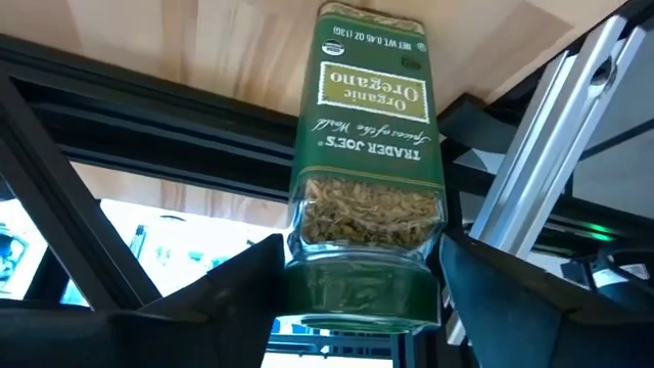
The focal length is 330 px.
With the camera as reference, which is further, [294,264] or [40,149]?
[40,149]

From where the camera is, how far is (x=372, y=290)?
0.262 feet

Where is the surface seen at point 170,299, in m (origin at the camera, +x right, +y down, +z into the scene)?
(-0.031, 0.022, 0.063)

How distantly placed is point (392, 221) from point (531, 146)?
3.72 inches

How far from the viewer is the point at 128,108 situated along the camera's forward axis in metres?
0.171

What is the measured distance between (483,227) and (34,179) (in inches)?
7.52

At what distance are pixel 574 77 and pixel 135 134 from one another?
0.736 feet

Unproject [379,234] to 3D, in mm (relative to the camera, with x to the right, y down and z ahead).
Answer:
(13, 13, 89)

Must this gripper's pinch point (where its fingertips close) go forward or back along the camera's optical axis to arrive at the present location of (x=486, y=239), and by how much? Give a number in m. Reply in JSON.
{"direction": "forward", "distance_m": 0.042}

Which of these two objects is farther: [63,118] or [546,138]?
[63,118]

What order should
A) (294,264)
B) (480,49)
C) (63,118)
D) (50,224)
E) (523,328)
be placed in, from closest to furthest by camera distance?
(523,328), (294,264), (50,224), (480,49), (63,118)

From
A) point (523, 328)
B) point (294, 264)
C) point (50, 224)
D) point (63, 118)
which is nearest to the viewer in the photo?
point (523, 328)

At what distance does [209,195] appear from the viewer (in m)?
0.289

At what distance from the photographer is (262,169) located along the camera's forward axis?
224 mm

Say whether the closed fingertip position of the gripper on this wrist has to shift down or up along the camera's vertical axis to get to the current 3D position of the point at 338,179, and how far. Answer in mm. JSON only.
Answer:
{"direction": "up", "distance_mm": 21}

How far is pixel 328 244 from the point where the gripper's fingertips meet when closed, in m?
0.024

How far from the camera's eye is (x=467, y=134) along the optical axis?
0.184m

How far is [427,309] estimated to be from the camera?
0.273 feet

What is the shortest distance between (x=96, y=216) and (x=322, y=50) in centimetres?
10.9

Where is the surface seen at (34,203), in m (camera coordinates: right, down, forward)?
(-0.112, 0.007, 0.124)

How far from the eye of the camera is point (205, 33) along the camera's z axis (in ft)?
0.491

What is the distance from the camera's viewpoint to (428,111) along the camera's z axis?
10.5 centimetres

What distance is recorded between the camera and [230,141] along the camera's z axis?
0.638ft

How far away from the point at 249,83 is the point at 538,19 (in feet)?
0.446

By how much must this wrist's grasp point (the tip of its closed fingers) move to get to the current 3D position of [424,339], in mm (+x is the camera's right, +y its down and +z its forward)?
(38, 59, 57)

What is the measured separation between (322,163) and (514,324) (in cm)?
5.9

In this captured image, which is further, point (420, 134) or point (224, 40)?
point (224, 40)
